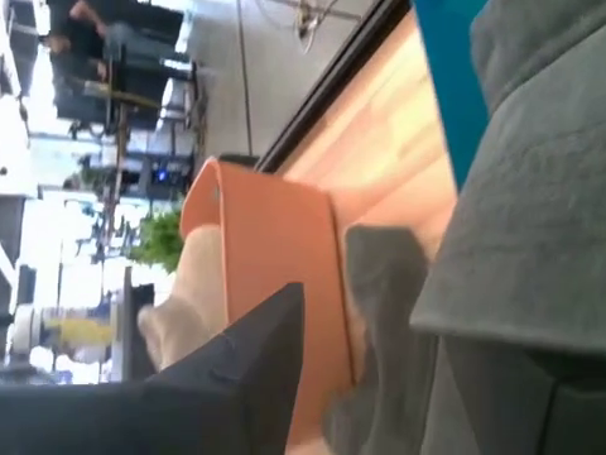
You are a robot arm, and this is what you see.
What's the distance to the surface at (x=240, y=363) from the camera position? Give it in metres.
About 0.063 metres.

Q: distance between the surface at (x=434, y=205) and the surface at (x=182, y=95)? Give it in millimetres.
About 4907 millimetres.

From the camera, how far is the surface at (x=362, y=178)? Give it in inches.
About 14.8 inches.

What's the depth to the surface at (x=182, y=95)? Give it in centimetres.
About 474.4 centimetres.

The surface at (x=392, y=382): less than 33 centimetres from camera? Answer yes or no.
Yes.

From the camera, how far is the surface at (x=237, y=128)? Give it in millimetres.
About 3512 millimetres.

